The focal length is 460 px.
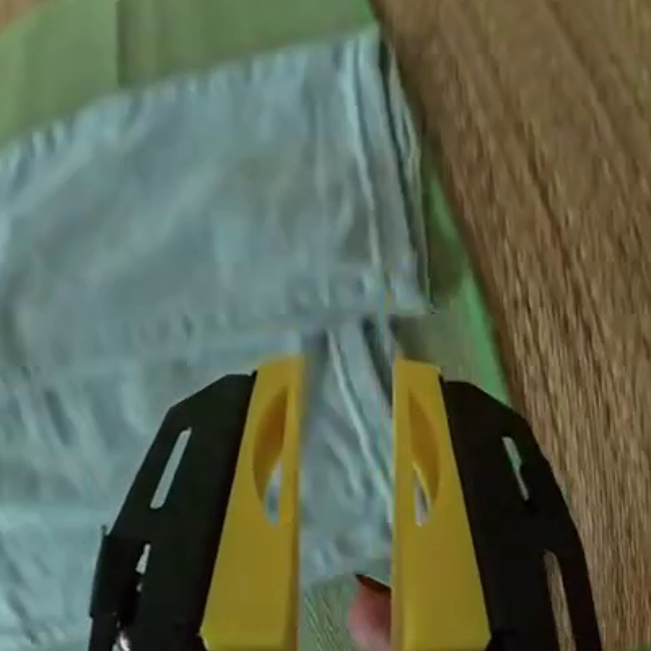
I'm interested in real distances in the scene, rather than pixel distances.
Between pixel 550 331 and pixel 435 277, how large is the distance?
80 mm

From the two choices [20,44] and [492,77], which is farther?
[20,44]

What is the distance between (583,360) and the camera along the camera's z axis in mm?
251

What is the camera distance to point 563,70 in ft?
0.941

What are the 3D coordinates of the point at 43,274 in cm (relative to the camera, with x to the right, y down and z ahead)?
(-24.4, -4.9, 35.3)

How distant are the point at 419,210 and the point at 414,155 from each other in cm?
4.1

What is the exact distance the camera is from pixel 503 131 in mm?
290

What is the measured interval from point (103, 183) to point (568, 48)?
38.7 centimetres

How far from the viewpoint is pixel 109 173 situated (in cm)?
35.2

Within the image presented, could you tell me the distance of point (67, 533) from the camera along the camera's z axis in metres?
0.304

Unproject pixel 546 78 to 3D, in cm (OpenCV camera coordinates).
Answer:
(15.9, -18.7, 28.9)

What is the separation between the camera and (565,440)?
9.64 inches

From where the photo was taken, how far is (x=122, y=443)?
30.6 cm

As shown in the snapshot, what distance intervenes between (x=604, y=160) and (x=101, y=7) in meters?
0.517

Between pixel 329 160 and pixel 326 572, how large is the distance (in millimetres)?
274

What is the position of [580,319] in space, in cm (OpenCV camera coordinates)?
(15.8, -0.7, 25.6)

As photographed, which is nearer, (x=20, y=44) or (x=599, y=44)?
(x=599, y=44)

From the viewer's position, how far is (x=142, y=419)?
0.306 meters

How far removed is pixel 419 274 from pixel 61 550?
345 mm

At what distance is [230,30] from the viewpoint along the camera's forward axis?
13.99 inches

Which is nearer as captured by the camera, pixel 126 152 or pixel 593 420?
pixel 593 420
